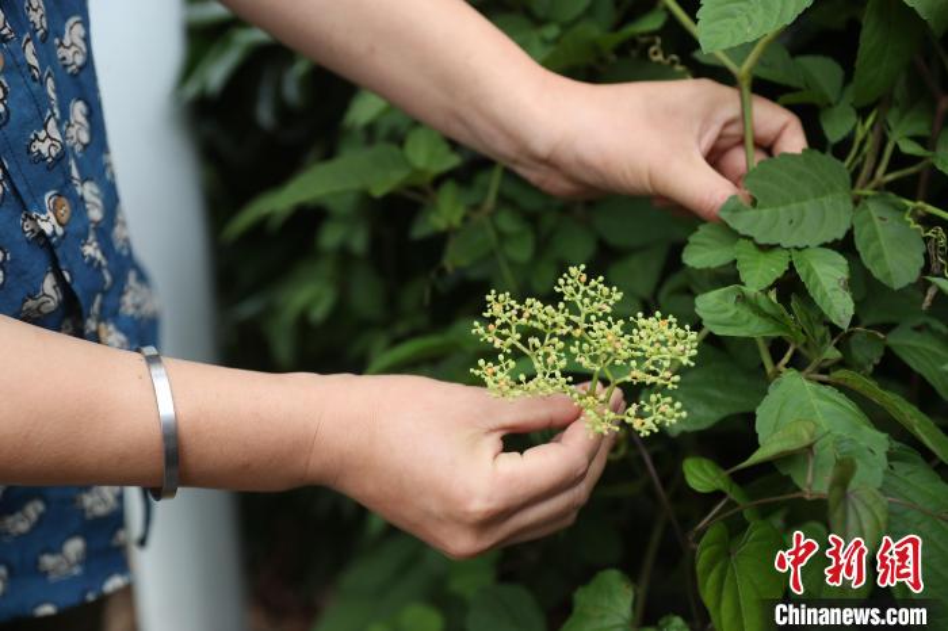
> what depth is the flower cluster at column 585, row 350 at
Report lengths in m.
About 0.667 m.
> What's the end-to-end length of the silver bangle bracelet at column 165, row 424 (m)?
About 0.058 m.
> How far away from the viewer does the silver bangle bracelet at column 165, row 424 sit (m)?
About 0.664 m.
